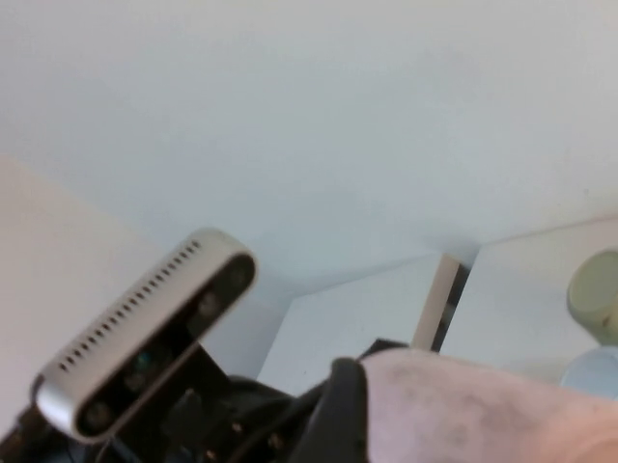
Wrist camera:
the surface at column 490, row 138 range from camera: 0.61 m
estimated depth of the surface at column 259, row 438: 0.20 m
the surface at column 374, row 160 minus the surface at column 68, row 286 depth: -0.68 m
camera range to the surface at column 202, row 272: 0.23 m
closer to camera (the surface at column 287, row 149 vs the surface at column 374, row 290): The surface at column 287, row 149
